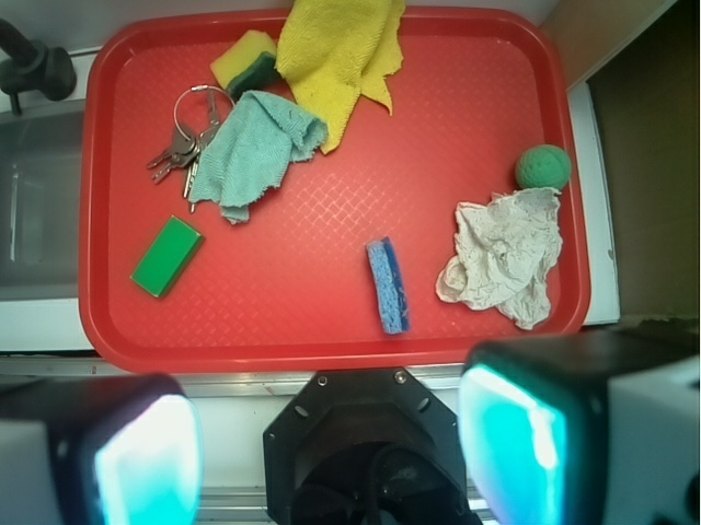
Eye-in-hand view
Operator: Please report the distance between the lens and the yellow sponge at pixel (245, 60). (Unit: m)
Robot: 0.302 metres.
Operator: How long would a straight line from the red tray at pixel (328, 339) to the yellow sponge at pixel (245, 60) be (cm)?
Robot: Around 24.8 centimetres.
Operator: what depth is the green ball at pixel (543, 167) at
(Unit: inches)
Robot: Its depth is about 11.5 inches.
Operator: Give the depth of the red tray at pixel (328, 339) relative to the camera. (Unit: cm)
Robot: 30.4 centimetres.
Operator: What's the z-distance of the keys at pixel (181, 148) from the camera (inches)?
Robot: Looks like 12.3 inches.
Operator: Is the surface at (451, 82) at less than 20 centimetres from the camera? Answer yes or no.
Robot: No
